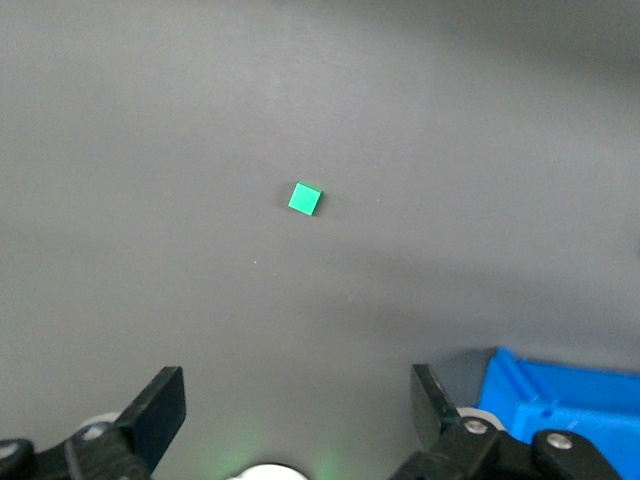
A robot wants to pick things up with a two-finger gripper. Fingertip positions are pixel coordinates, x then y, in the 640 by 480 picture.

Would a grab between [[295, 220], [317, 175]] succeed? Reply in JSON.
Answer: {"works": true}

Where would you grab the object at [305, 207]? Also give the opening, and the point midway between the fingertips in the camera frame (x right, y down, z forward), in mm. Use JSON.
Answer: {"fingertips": [[287, 190], [323, 205]], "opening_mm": 57, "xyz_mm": [-26, -68, 570]}

